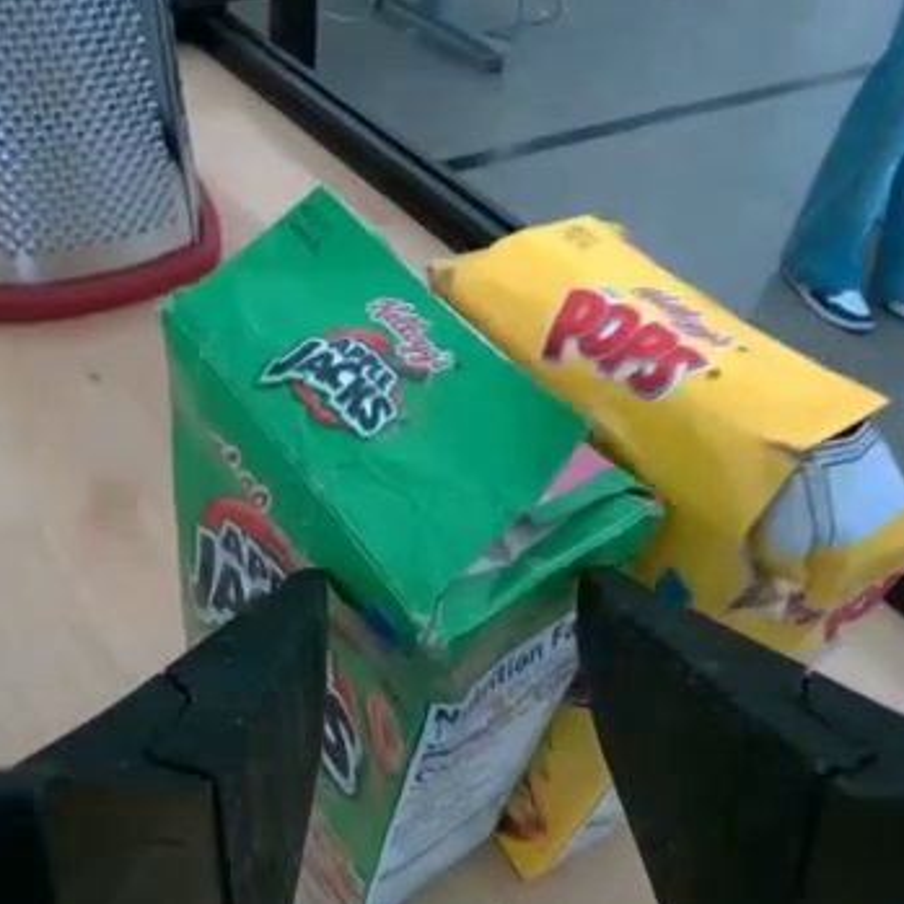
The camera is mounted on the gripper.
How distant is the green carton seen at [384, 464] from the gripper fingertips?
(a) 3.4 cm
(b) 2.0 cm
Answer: (b)
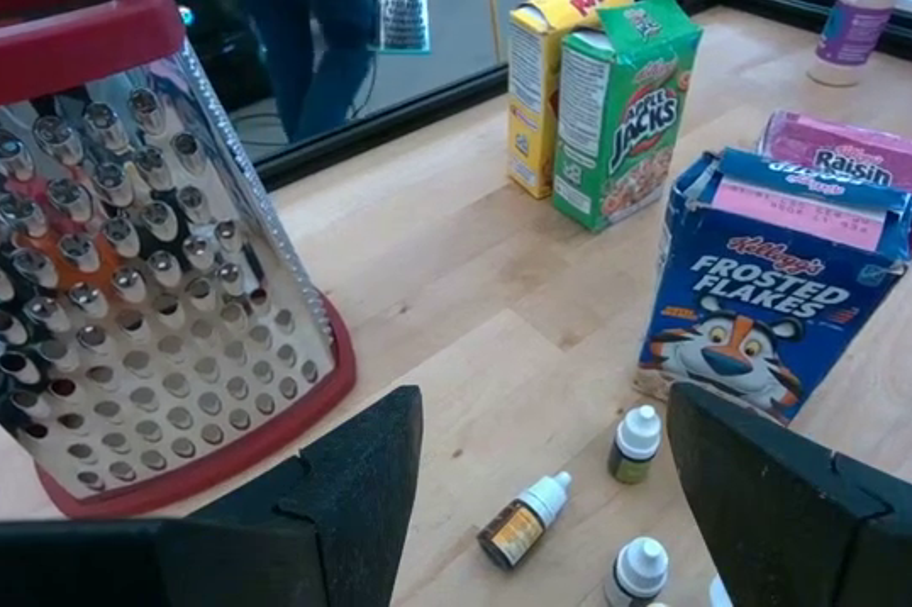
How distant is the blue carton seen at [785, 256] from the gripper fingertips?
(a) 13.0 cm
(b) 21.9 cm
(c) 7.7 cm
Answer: (a)
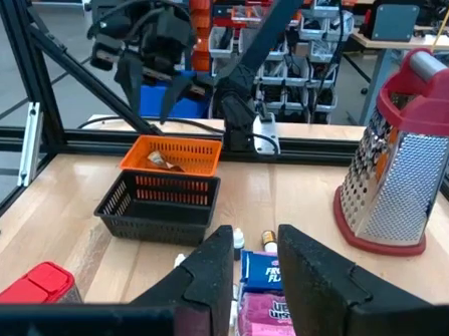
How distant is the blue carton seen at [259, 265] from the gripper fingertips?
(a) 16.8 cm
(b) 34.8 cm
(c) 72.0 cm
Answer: (a)
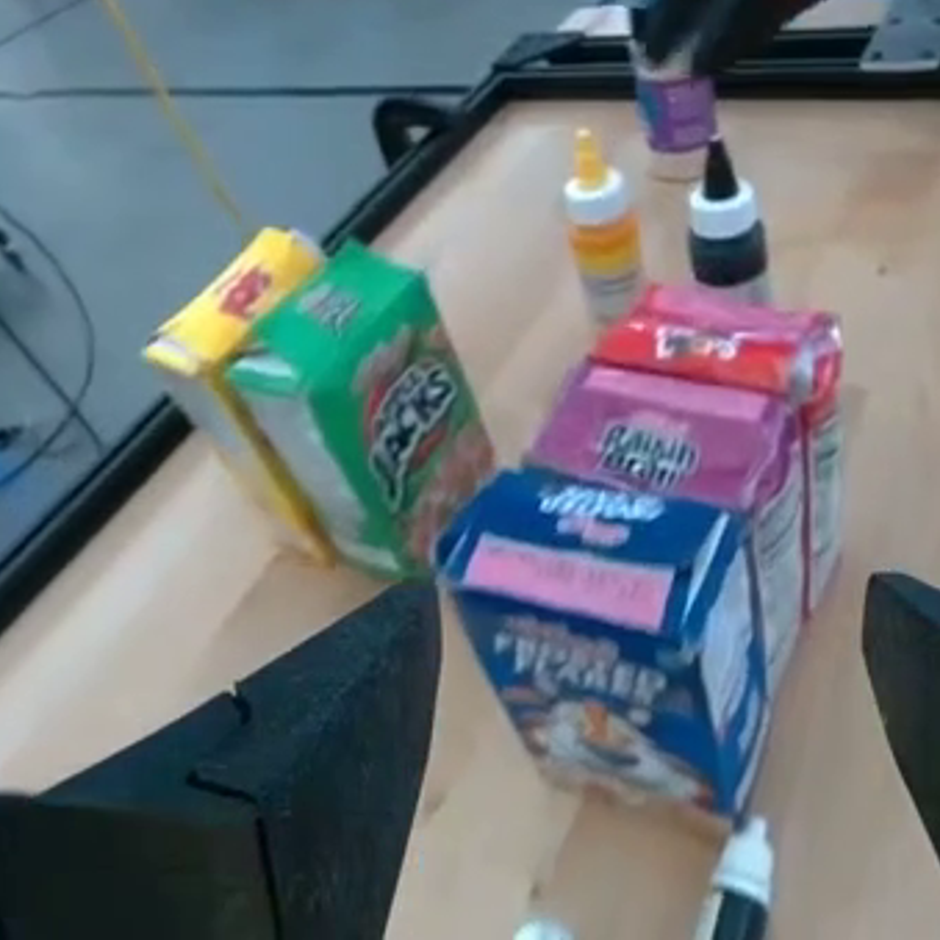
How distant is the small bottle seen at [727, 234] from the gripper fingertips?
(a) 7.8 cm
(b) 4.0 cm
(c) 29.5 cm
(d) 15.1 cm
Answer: (c)
